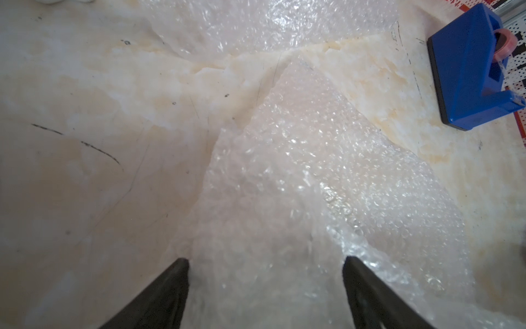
How much reach is still needed along the approach axis to get level with the bubble wrap sheet at (305, 139) in centimetres? Number only. Answer: 9.9
Which way should the end effector shift to line up with the bubble wrap sheet at (305, 139), left or right? Answer: right
on the wrist cam picture how far up or down is the bubble wrap sheet at (305, 139) from where the fingers aim
Answer in centimetres. Number only. Count down as positive. Answer: -2.8
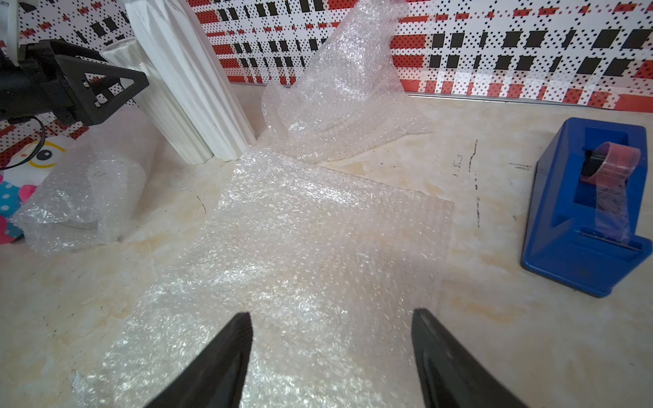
How much reach is still needed along the approach axis to get level with the tall white ribbed vase at (171, 36) in centimetres? Number only. Answer: 26.6
Which way should the end effector shift to line up with the bubble wrap at (345, 108), left or right? Answer: right
on the wrist cam picture how far up or down is the bubble wrap at (345, 108) from where the fingers aim
Answer in centimetres. Number only. Count down as positive. Answer: -4.1
